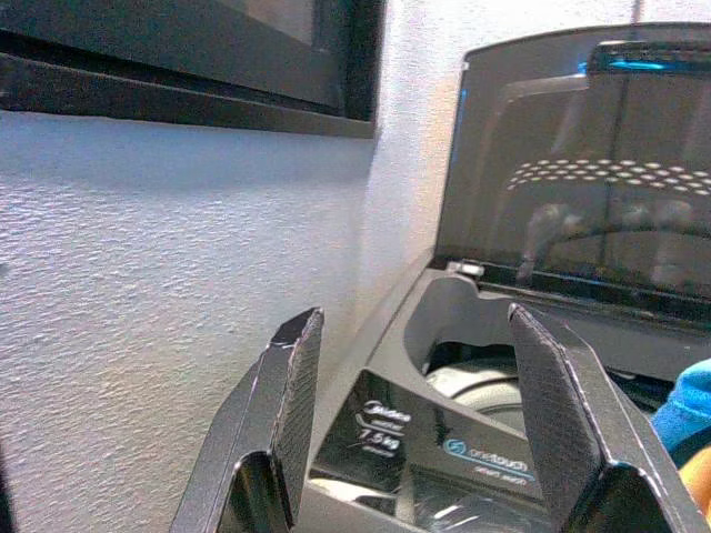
[INFO] lens-to-point at (299, 99) distance: 531 mm
[INFO] camera-to-point at (531, 227) distance: 554 mm
[INFO] camera-to-point at (171, 162) distance: 322 mm
[INFO] farther one between the point at (274, 73) and the point at (44, 340): The point at (274, 73)
[INFO] real distance the point at (171, 162) to the point at (299, 99): 250 mm
[INFO] the point at (42, 319) range from camera: 250 mm
